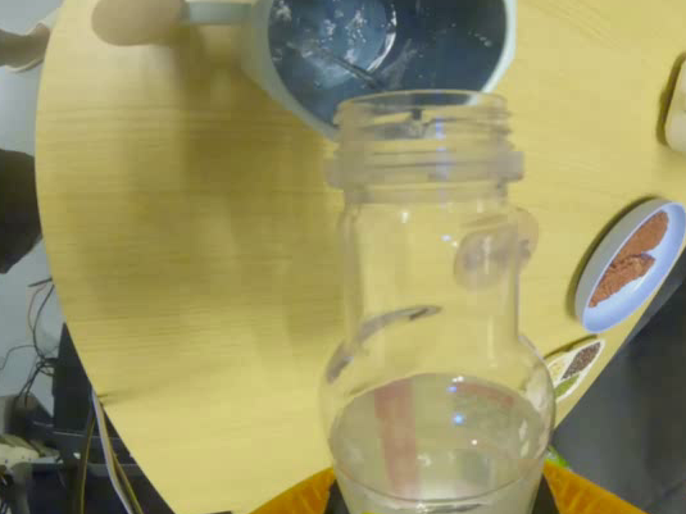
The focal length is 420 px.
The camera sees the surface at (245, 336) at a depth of 29 cm.
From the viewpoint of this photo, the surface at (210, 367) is 30 cm away.
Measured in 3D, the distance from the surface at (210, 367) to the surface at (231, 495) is 27 cm.
